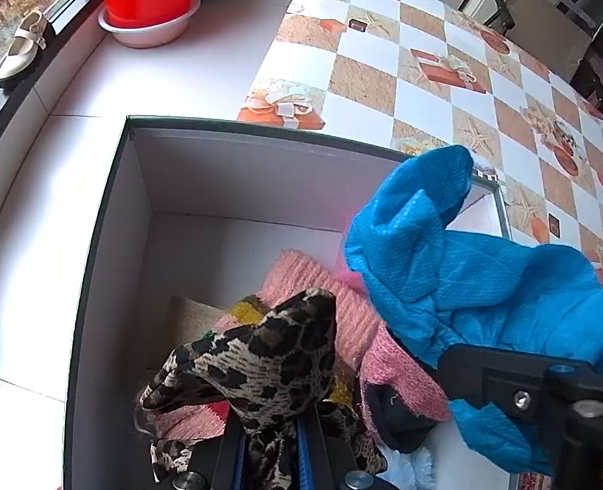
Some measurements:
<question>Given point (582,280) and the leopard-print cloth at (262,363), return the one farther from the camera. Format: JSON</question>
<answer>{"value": "point (582,280)"}</answer>
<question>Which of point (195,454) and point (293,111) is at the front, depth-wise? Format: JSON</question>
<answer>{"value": "point (195,454)"}</answer>
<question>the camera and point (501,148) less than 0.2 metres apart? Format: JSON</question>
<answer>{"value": false}</answer>
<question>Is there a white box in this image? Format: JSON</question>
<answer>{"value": true}</answer>
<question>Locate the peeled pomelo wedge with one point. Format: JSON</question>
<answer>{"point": null}</answer>
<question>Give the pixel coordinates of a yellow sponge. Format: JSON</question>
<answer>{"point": null}</answer>
